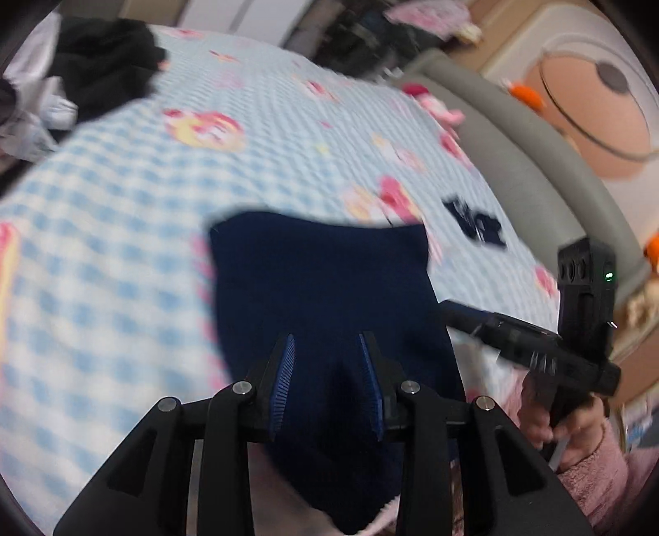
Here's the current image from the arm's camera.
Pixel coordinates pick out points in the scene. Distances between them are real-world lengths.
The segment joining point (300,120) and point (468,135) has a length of 811 millimetres.
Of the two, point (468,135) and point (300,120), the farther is point (468,135).
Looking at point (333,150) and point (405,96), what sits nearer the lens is point (333,150).
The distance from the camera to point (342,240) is 226 millimetres.
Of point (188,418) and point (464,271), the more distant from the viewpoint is point (464,271).
